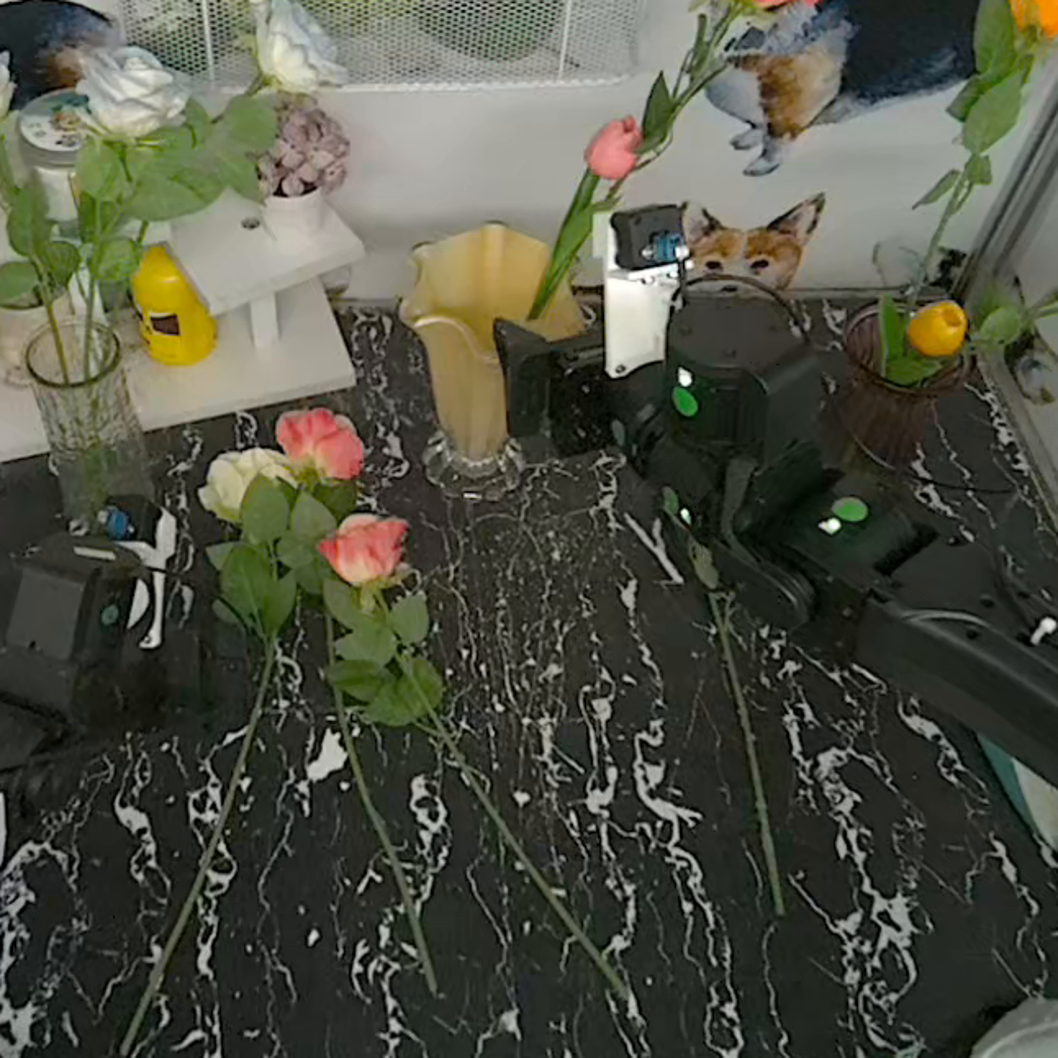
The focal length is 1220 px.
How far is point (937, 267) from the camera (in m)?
1.275
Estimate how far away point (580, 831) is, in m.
0.896
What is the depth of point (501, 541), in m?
1.065
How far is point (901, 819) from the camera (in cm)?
90.2
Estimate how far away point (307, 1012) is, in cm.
82.3
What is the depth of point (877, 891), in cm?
86.5
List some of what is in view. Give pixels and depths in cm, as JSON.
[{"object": "pink succulent in white pot", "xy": [308, 158], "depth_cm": 99.6}, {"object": "dark purple ribbed vase", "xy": [898, 377], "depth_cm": 90.0}, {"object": "white tiered display shelf", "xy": [225, 302], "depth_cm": 103.2}, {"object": "white green lidded jar", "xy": [48, 125], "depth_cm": 92.1}]
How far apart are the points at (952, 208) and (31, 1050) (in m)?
0.875
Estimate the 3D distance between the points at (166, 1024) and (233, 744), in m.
0.200
